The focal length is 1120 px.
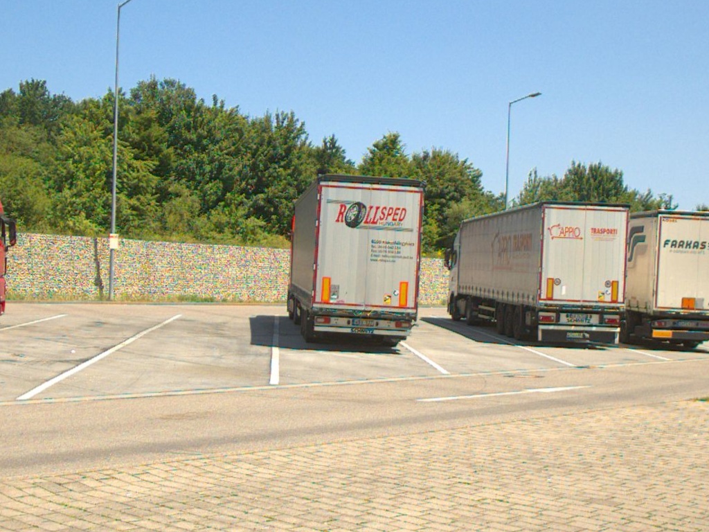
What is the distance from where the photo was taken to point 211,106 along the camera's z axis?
2309 inches

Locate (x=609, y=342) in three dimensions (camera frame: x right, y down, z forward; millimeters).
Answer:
(8040, 2297, 35650)

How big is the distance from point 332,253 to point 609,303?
32.4 ft

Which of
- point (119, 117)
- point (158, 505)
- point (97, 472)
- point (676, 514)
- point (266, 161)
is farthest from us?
point (266, 161)

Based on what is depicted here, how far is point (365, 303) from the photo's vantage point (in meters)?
26.7

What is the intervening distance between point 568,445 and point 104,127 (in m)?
45.0

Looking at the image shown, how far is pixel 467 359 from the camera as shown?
25897 mm

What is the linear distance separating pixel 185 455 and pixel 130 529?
367cm

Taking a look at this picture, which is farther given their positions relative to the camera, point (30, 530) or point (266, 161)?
point (266, 161)

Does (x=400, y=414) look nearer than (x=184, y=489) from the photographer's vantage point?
No

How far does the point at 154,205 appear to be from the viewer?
5341 cm

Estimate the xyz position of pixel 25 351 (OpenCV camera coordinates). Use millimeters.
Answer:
(-6625, 1647, 22228)

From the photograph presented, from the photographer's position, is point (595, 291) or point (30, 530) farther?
point (595, 291)

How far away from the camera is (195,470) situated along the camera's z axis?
8.46 m

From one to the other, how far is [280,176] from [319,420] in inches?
1868

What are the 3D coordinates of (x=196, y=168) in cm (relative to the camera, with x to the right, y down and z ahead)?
(-795, -465, 5603)

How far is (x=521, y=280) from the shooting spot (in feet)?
114

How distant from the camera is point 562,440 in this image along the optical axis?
11041 mm

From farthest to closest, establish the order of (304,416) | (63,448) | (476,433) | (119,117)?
(119,117) > (304,416) > (476,433) > (63,448)

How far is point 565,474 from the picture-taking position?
9.06m

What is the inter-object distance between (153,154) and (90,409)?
1683 inches

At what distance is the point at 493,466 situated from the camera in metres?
9.34

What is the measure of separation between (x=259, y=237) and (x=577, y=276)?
27.5 metres
